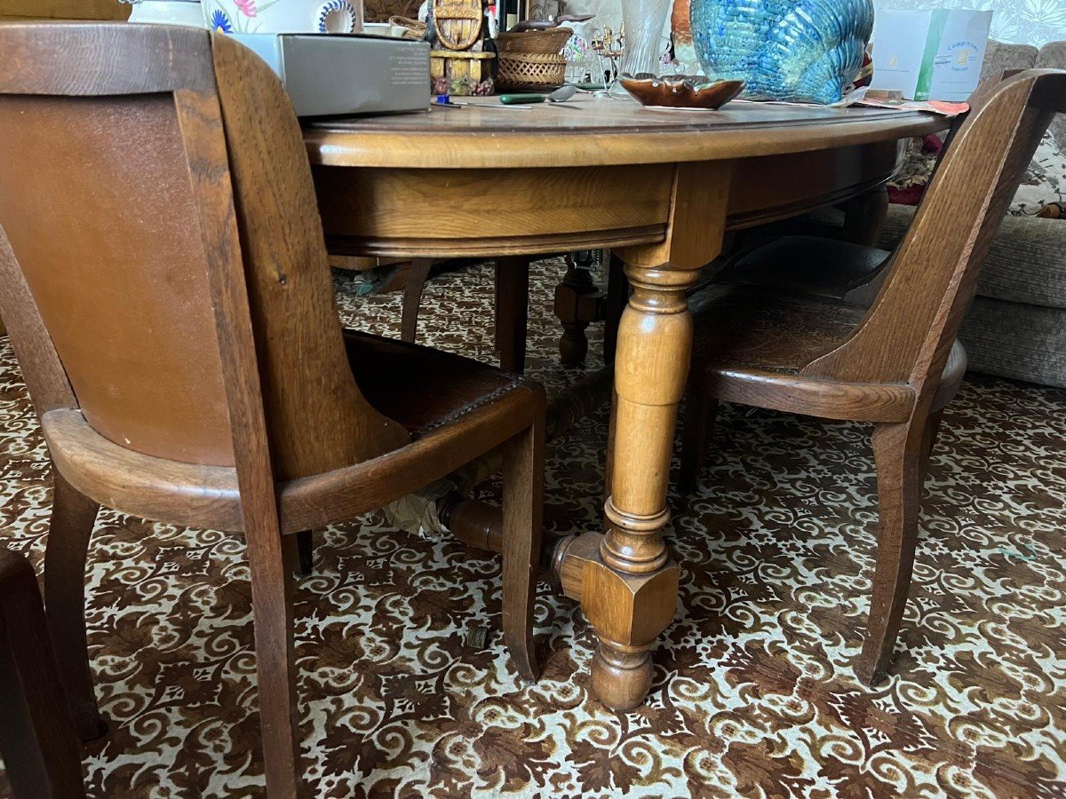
Q1. Can you estimate how long the wooden bowl at [681, 90] is?
1) 0.13 metres
2) 0.21 metres
A1. 2)

Q2. Determine the physical width of the wicker basket at [532, 59].
1) 0.18 metres
2) 0.10 metres
A2. 1)

Q3. What's the distance between the gray plastic box at [346, 71] and the wicker basket at [532, 59]?
1) 1.03 metres
2) 2.02 metres
A3. 1)

